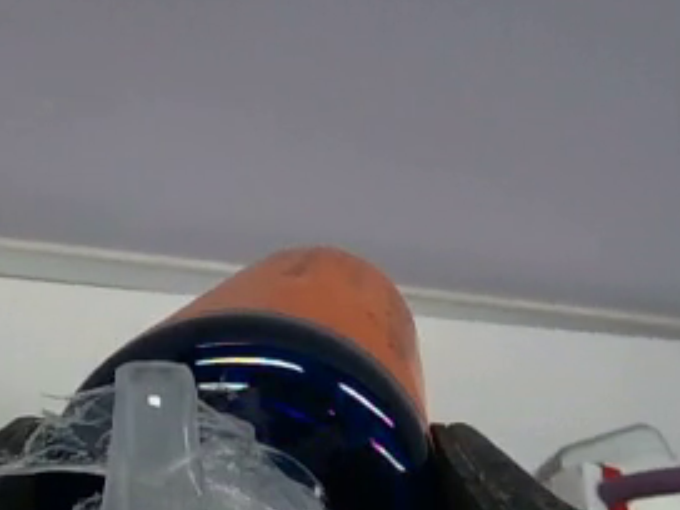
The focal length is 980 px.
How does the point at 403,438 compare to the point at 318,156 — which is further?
the point at 318,156

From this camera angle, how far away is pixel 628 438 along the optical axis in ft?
0.947

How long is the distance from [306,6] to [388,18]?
50 mm

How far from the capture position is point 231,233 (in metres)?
0.750

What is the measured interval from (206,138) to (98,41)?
10.4 cm

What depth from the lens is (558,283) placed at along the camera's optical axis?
0.835 metres

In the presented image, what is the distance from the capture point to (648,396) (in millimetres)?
827

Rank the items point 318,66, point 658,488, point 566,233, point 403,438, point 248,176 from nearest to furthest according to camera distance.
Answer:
1. point 403,438
2. point 658,488
3. point 318,66
4. point 248,176
5. point 566,233

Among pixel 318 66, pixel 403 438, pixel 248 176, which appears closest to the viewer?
pixel 403 438

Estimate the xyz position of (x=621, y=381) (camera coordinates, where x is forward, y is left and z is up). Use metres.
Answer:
(0.827, -0.235, -0.107)

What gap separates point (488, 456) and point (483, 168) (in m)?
0.597

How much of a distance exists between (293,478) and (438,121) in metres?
0.560

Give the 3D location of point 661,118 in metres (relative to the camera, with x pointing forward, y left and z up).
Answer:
(0.678, -0.215, 0.090)

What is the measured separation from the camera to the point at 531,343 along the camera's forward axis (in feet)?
2.698

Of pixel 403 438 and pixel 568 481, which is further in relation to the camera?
pixel 568 481

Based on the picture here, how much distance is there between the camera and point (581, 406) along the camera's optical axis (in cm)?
79.9

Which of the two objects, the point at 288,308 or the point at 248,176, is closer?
the point at 288,308

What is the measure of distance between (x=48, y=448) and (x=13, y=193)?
1.997 ft

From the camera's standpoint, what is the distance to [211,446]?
114 millimetres

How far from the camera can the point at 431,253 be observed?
78.9 centimetres

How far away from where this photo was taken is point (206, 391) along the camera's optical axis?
124mm

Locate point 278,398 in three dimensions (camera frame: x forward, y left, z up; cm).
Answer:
(12.5, 0.8, -1.9)

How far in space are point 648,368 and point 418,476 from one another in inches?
30.09
